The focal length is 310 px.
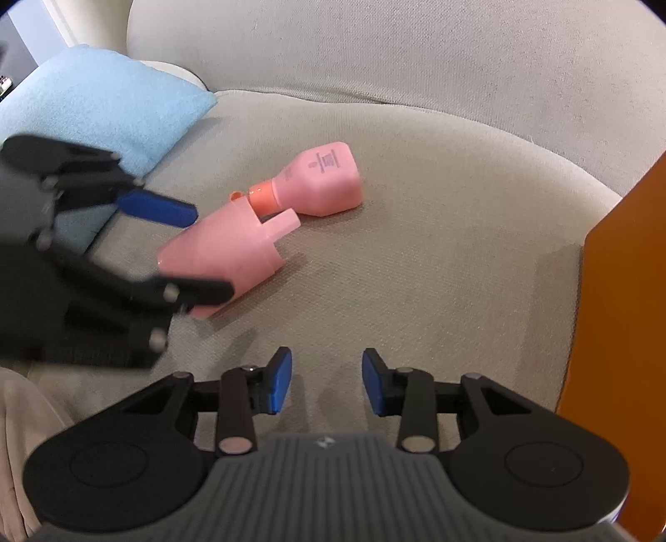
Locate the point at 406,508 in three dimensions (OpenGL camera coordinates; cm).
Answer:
(1.1, -3.6, -4.1)

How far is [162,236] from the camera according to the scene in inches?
9.44

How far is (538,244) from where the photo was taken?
193 mm

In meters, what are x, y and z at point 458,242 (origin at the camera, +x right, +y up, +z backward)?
(0.083, 0.034, -0.204)

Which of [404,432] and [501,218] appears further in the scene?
[501,218]

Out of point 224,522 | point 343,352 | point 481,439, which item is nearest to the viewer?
point 224,522

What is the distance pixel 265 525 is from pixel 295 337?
6.13 inches

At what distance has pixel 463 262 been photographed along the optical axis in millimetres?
198

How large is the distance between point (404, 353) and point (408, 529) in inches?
5.74

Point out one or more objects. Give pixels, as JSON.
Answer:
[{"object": "sofa seat", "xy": [437, 267]}, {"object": "pink bottle", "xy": [321, 181]}]

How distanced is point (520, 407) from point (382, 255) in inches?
5.98

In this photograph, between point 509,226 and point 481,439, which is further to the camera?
point 509,226

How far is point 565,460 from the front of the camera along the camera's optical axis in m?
0.044

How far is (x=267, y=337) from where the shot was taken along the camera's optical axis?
0.193 meters

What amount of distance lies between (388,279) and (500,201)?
113mm

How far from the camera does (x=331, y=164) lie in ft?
0.641

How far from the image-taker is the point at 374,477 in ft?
0.162

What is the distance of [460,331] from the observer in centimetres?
17.9
